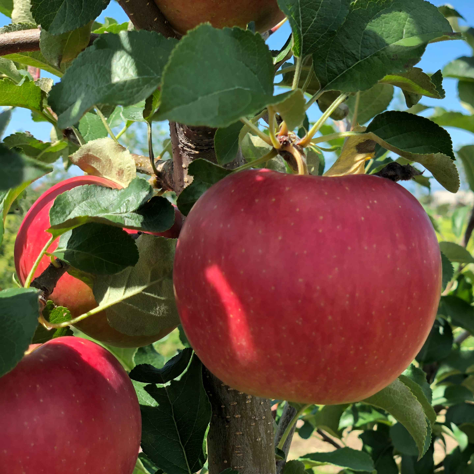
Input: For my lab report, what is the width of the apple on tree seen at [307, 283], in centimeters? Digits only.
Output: 9.0
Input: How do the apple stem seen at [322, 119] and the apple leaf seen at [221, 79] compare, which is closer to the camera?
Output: apple leaf
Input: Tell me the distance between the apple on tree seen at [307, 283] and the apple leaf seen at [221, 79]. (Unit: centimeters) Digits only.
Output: 7.3
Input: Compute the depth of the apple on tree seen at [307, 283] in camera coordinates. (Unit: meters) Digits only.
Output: 0.280
